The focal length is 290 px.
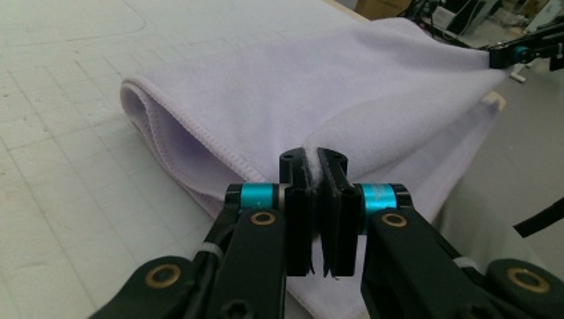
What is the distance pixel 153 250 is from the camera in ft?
0.449

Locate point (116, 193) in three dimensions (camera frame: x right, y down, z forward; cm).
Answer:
(-8.8, 1.8, 15.2)

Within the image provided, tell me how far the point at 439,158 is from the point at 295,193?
21.2 centimetres

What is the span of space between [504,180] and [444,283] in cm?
190.5

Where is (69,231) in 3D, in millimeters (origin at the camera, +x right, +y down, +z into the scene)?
(-98, 34, 132)

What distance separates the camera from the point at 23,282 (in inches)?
4.51

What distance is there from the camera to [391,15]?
254.9cm

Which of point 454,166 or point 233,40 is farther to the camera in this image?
point 233,40

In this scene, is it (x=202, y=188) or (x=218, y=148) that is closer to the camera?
(x=218, y=148)

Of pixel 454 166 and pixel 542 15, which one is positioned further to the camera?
pixel 542 15

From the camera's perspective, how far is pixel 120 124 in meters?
0.185

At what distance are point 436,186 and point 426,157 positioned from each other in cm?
3.0

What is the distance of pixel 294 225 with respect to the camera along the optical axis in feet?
0.267

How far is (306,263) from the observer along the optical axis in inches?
3.26

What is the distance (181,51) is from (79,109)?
0.112m

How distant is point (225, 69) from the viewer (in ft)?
0.663

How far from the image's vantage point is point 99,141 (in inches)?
6.74
